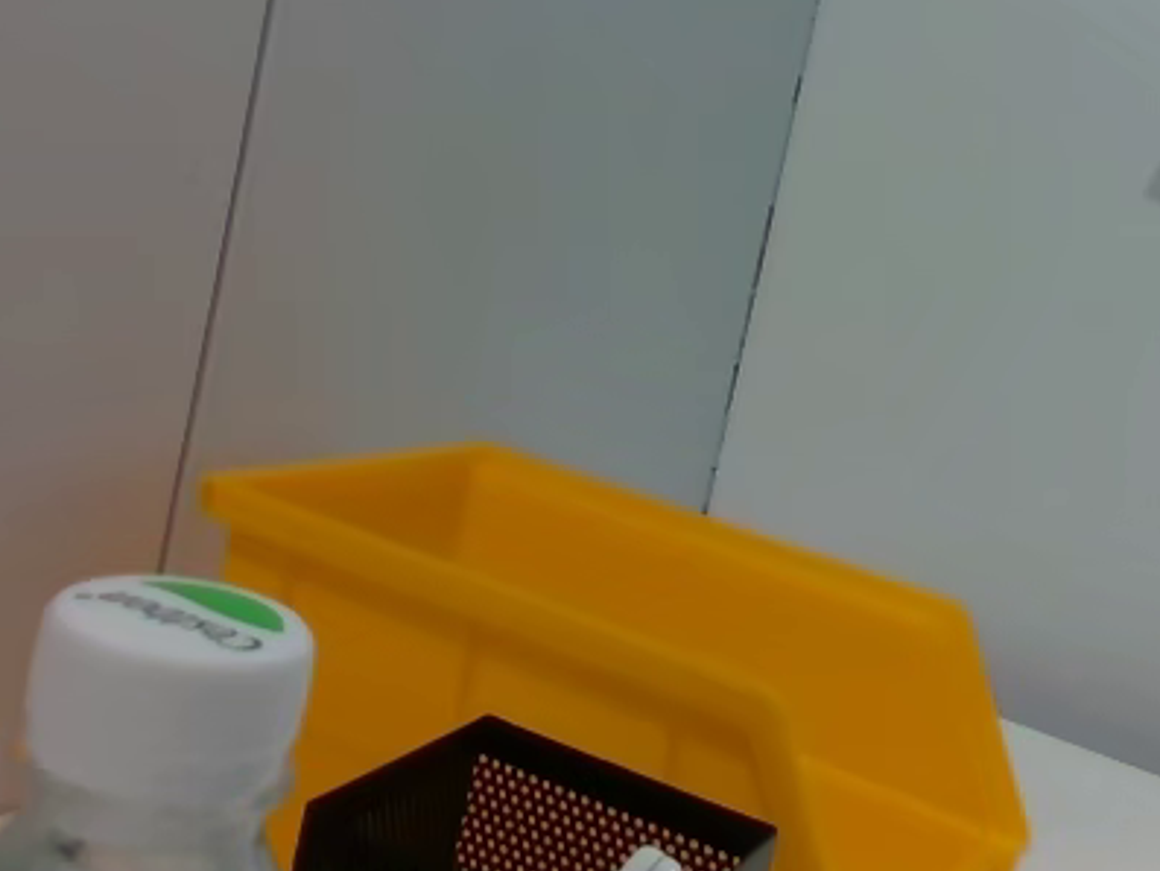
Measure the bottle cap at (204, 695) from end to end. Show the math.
Actual size ≈ 3.1 cm
Edge pixels: (34, 667), (302, 712)
Size in the image = √((302 − 34)² + (712 − 667)²) = 272 px
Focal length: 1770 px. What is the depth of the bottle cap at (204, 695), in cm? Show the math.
Distance from the camera = focal length × actual size / size in the image = 1770 × 3.1 / 272 = 20.2 cm
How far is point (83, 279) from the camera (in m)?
0.518
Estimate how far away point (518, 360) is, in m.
0.740
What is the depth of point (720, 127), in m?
0.857
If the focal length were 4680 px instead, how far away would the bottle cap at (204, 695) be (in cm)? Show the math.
Distance from the camera = focal length × actual size / size in the image = 4680 × 3.1 / 272 = 53.3 cm
